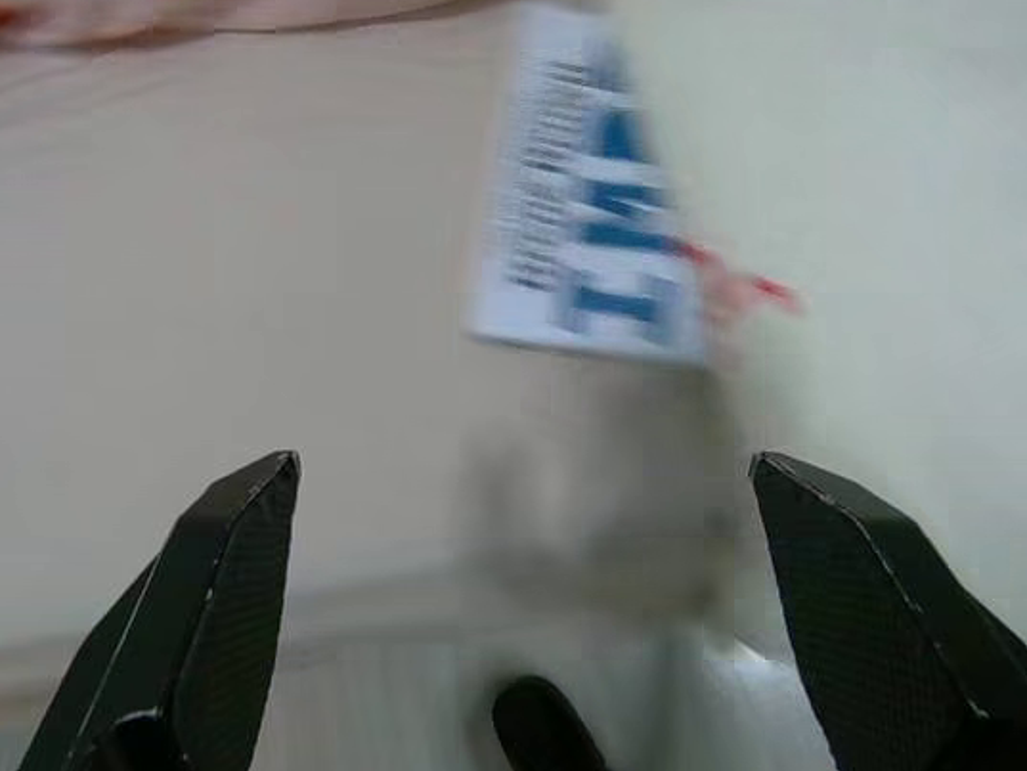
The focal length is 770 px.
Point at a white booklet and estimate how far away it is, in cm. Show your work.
Position in the image: (595, 213)
Endpoints: (586, 353), (622, 53)
Apparent size = √((622 − 586)² + (353 − 53)²) = 302 px
Physical size ≈ 12.0 cm
Distance from the camera = focal length × physical size ÷ apparent size = 770 × 12.0 ÷ 302 = 30.6 cm
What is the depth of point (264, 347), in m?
0.309
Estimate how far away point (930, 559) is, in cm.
8.0
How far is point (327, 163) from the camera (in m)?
0.321
